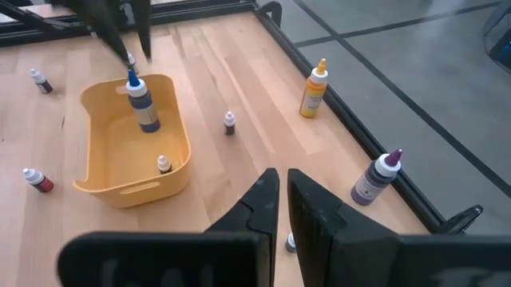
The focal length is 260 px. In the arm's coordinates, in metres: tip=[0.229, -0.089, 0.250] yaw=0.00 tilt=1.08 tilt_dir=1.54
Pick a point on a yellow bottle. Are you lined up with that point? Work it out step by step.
Yellow bottle: pixel (316, 80)
Spot straight below the gripper: below the picture
Error right in the picture ≈ 0.102 m
Error up in the picture ≈ 0.309 m
Picture right, in the arm's axes = (cos(yaw), sin(yaw)) = (cos(0.00), sin(0.00)) = (1.000, 0.000)
Picture up, in the arm's axes = (-sin(yaw), cos(yaw)) = (0.000, 1.000)
Move = error right * picture right + error up * picture up = 0.102 * (1.000, 0.000) + 0.309 * (0.000, 1.000) = (0.102, 0.309) m
New position = tip + move = (0.229, -0.089) + (0.102, 0.309) = (0.331, 0.220) m
Length of the move = sqrt(0.102^2 + 0.309^2) = 0.325 m
Lined up (within 0.02 m)? 0.325 >= 0.02, so no
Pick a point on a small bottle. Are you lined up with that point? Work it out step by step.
Small bottle: pixel (380, 174)
Spot straight below the gripper: below the picture
Error right in the picture ≈ 0.161 m
Error up in the picture ≈ 0.131 m
Picture right, in the arm's axes = (cos(yaw), sin(yaw)) = (cos(0.00), sin(0.00)) = (1.000, 0.000)
Picture up, in the arm's axes = (-sin(yaw), cos(yaw)) = (0.000, 1.000)
Move = error right * picture right + error up * picture up = 0.161 * (1.000, 0.000) + 0.131 * (0.000, 1.000) = (0.161, 0.131) m
New position = tip + move = (0.229, -0.089) + (0.161, 0.131) = (0.390, 0.042) m
Length of the move = sqrt(0.161^2 + 0.131^2) = 0.208 m
Lined up (within 0.02 m)? 0.208 >= 0.02, so no
